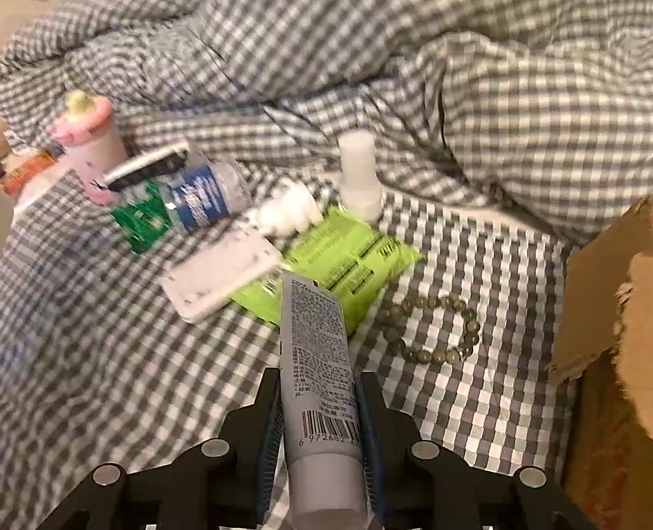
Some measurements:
The point at column 499, row 255 is at a depth of 33.7 cm.
The range from the camera to the point at column 514, row 345 is 27.2 cm.
The distance between the lens and the point at column 385, row 65 is 33.9 cm.
The distance separating the point at column 499, row 255 and the point at column 352, row 110 is roughly 23.0 cm.
The estimated depth of the point at column 352, row 110 from the camera is 39.6 cm.
As far as I can tell, the point at column 180, row 272 is 31.7 cm from the camera.
